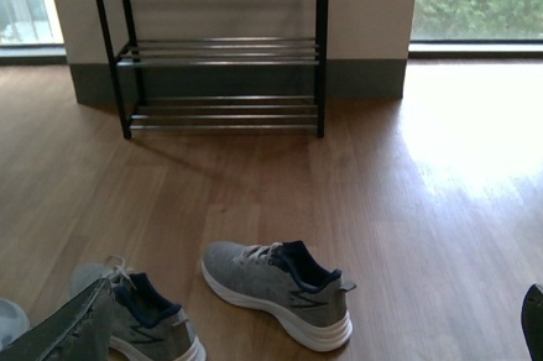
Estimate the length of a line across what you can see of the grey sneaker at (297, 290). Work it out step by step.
Physical span ~ 24.4 cm
Opposite edges: (214, 243), (350, 320)
Span in pixels = sqrt((350 - 214)**2 + (320 - 243)**2) = 156 px
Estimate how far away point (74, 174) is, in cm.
109.0
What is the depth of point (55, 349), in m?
0.076
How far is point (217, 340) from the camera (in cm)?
72.0
